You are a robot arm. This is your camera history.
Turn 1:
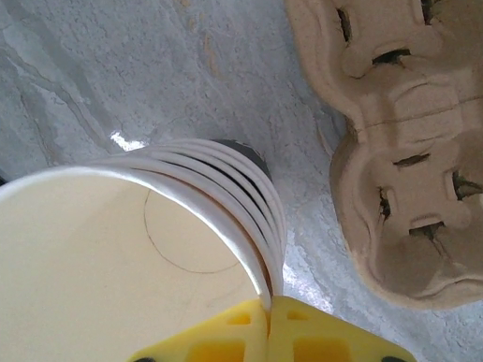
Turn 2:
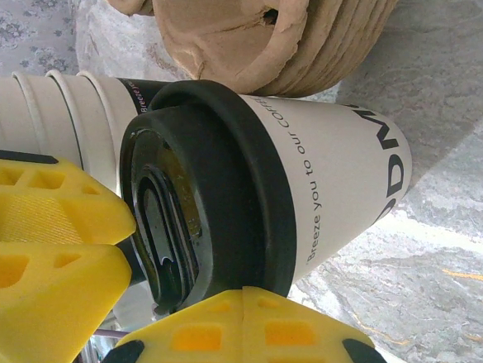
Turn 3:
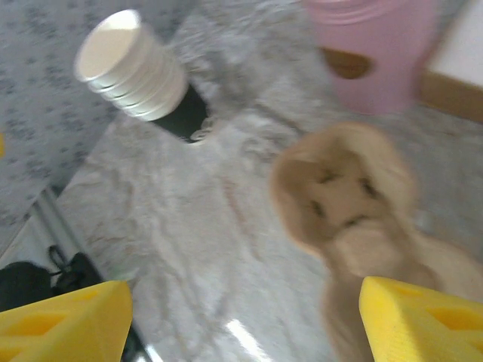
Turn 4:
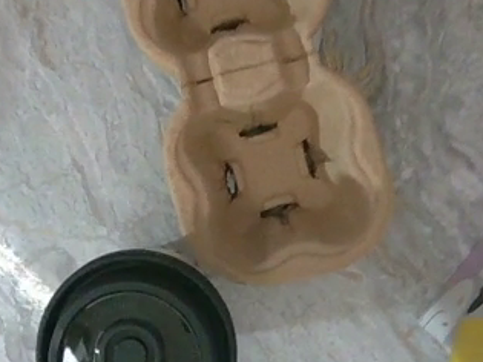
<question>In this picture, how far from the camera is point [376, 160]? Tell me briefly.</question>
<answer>The depth of point [376, 160] is 300 millimetres.</answer>
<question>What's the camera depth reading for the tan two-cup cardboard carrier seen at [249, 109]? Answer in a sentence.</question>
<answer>The tan two-cup cardboard carrier seen at [249, 109] has a depth from the camera of 305 millimetres.</answer>
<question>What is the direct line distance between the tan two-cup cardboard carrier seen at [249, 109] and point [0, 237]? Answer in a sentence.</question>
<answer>The tan two-cup cardboard carrier seen at [249, 109] and point [0, 237] sit about 186 millimetres from each other.</answer>
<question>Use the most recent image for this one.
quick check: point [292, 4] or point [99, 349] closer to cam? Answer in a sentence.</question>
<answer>Between point [292, 4] and point [99, 349], the one closer to the camera is point [99, 349].</answer>
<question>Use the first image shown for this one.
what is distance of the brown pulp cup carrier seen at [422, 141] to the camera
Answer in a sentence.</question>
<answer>The range from the camera to the brown pulp cup carrier seen at [422, 141] is 179 millimetres.</answer>
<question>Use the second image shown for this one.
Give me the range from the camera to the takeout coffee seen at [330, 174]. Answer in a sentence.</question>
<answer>The takeout coffee seen at [330, 174] sits 100 millimetres from the camera.</answer>
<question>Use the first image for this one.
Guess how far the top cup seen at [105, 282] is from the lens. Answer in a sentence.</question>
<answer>Relative to the camera, the top cup seen at [105, 282] sits at a depth of 142 millimetres.</answer>
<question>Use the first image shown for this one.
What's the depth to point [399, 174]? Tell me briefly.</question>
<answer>In camera coordinates, point [399, 174] has a depth of 221 millimetres.</answer>
